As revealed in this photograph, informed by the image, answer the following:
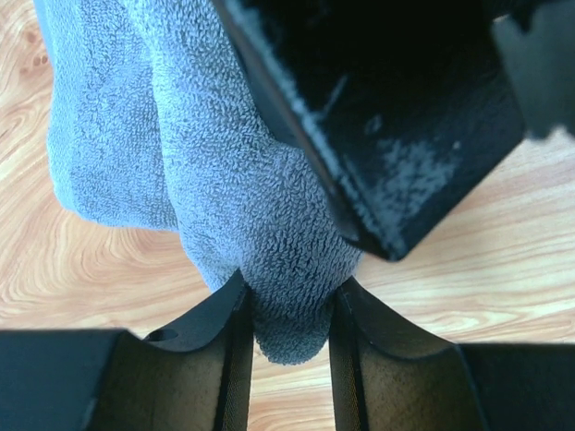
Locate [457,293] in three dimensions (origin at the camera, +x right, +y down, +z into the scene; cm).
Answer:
(7.3, 3.4, 15.3)

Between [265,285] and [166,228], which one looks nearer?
[265,285]

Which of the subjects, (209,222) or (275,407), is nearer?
(209,222)

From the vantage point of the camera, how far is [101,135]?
0.459ft

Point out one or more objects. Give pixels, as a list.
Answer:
- grey towel (226, 177)

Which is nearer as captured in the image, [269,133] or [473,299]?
[269,133]

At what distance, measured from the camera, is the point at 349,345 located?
0.077 meters

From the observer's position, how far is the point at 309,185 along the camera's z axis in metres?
0.097

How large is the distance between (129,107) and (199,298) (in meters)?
0.111

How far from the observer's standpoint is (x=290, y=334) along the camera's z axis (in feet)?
0.392

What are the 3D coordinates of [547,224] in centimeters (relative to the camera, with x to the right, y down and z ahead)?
(9.8, 0.3, 13.1)

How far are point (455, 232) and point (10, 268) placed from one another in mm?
285

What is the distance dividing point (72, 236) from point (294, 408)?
16.8cm

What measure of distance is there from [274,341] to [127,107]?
10.0 cm

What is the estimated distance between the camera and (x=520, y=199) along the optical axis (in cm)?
13.2

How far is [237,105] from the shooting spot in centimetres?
9.6

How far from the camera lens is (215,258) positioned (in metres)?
0.127

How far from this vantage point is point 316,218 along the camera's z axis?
100 millimetres
